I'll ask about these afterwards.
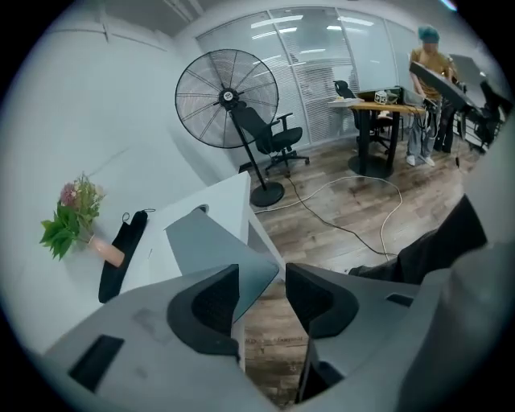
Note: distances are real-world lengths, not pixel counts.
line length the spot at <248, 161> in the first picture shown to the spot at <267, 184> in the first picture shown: 33.9 inches.
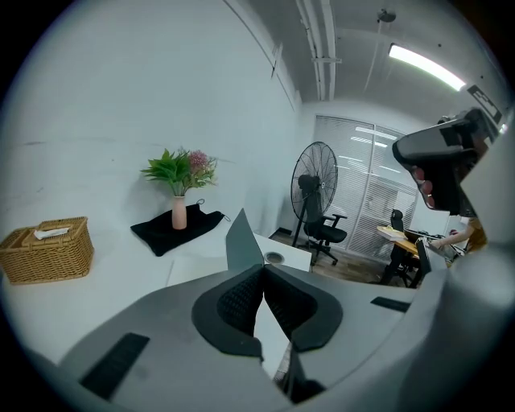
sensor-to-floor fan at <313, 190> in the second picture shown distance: 43.0 inches.
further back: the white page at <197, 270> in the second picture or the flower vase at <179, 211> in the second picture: The flower vase.
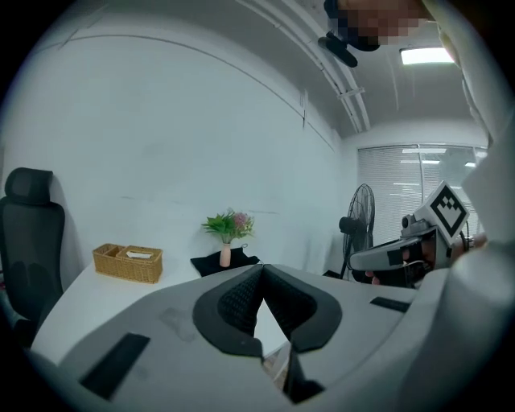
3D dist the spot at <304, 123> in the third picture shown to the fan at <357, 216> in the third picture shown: 43.7 inches.
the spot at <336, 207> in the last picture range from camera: 71.4 inches.
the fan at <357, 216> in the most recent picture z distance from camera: 36.1 inches.
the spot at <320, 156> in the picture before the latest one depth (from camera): 40.1 inches.
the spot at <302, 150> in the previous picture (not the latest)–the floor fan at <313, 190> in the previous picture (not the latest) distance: 49.9 inches.
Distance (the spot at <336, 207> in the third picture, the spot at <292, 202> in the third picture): 47.4 inches.
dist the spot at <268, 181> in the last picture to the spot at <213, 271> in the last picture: 27.1 inches.
